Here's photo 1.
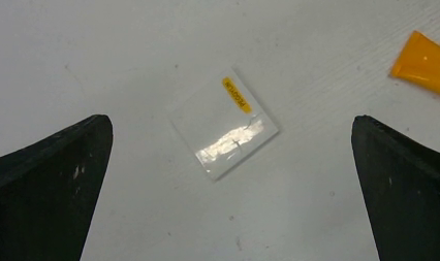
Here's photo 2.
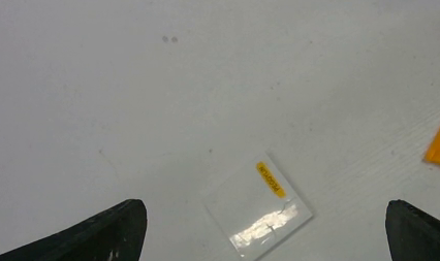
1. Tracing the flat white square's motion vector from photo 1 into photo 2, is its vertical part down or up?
Down
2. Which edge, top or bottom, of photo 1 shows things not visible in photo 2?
Bottom
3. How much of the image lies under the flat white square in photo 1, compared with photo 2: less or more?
More
